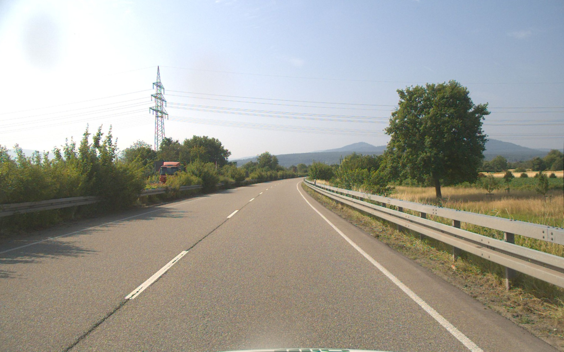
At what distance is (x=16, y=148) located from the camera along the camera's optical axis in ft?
46.6

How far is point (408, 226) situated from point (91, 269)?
21.8 feet

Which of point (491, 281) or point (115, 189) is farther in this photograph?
point (115, 189)

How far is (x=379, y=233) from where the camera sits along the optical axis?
13.6 meters

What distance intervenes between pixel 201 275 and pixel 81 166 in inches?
467

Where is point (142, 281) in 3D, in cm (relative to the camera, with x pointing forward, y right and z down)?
(702, -213, 153)

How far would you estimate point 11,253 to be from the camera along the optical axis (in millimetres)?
9793

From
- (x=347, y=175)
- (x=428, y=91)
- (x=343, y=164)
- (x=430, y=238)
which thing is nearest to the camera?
(x=430, y=238)

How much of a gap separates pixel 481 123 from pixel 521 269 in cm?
6691

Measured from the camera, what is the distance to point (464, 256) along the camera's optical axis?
8474 millimetres

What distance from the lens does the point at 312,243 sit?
1113 centimetres

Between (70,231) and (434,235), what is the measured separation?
10275 mm

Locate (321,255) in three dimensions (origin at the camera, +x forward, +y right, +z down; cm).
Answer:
(949, 70, 157)

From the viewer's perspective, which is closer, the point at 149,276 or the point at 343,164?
the point at 149,276

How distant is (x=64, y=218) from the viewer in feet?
53.0

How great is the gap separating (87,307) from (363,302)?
334cm

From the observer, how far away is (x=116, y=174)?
19026 millimetres

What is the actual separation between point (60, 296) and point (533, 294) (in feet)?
20.4

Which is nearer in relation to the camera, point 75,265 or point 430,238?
point 75,265

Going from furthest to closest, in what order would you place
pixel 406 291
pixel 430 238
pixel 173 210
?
pixel 173 210, pixel 430 238, pixel 406 291

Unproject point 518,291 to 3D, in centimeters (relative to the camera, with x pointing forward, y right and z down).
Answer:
(645, 316, 154)

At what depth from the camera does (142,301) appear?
5870mm

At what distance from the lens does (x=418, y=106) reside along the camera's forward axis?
228ft
